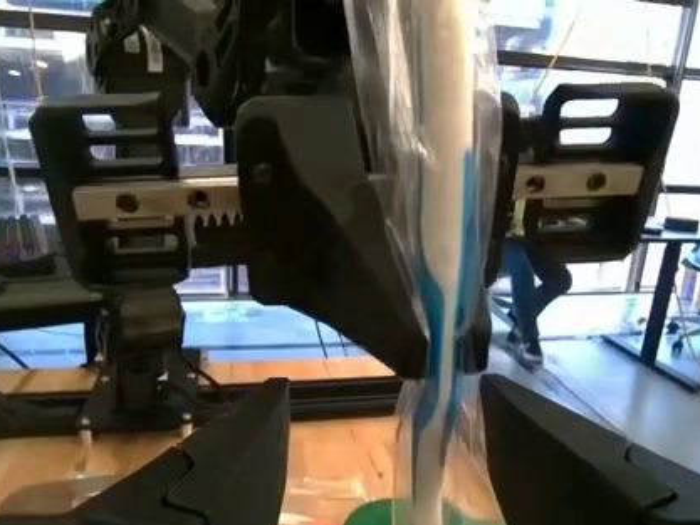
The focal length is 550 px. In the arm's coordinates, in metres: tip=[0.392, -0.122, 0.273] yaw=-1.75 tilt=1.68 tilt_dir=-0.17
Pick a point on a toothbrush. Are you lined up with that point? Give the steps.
Toothbrush: pixel (440, 302)
Going straight down, the gripper lands at: (393, 394)
Offset right in the picture ≈ 0.007 m
Offset up in the picture ≈ -0.005 m, after correcting for the viewing angle (in raw pixels, the point is above the landing spot)
Picture right, in the arm's axes = (cos(yaw), sin(yaw)) = (cos(-1.75), sin(-1.75)) = (-0.178, -0.984)
Picture up, in the arm's axes = (-sin(yaw), cos(yaw)) = (0.984, -0.178)
Move = offset right × picture right + offset up × picture up = 0.007 × (-0.178, -0.984) + (-0.005) × (0.984, -0.178) = (-0.006, -0.006) m
Goal = tip + move = (0.392, -0.122) + (-0.006, -0.006) = (0.386, -0.128) m
Distance to move = √((-0.006)² + (-0.006)²) = 0.008 m
Lined up (within 0.02 m)? 0.008 < 0.02, so yes
